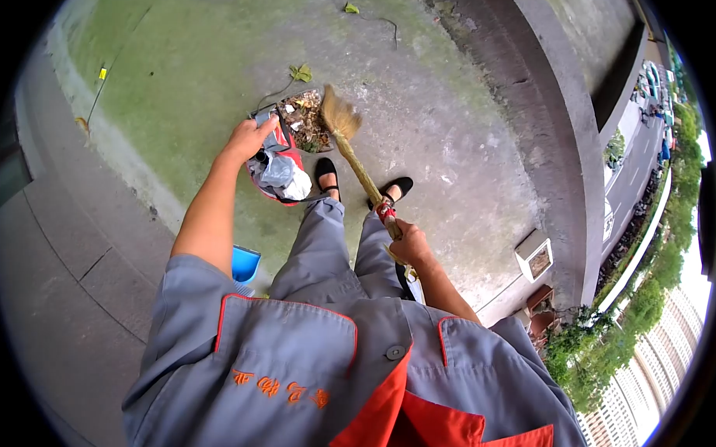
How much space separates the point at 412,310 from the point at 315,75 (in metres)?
0.949

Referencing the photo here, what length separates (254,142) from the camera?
360 mm

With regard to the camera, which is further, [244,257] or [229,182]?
[244,257]

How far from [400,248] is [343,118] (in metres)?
0.674

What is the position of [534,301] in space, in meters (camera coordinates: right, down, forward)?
(1.766, 0.780, 1.812)

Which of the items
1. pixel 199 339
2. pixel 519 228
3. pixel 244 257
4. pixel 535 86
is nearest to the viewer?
pixel 199 339

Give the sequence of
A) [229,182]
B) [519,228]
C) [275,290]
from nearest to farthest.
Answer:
[229,182] < [275,290] < [519,228]

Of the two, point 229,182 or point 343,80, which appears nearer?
point 229,182

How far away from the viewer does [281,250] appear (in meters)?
1.185

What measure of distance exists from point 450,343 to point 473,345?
0.024 meters

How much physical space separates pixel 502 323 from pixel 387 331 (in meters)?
0.191

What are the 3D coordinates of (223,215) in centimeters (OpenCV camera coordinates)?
(-17.6, -1.0, 27.7)

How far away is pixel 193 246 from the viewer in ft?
0.741

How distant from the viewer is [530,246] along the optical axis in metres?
1.324

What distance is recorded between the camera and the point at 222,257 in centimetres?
25.5

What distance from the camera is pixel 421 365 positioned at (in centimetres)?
17.9

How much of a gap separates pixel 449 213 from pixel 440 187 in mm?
166

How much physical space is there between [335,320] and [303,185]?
1.643 feet

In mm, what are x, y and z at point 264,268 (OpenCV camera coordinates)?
(-493, 238, 1181)

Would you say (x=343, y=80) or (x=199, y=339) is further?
(x=343, y=80)

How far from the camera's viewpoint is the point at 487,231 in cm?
130.5

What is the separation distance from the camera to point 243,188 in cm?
102.0

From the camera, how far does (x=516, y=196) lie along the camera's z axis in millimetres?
1221
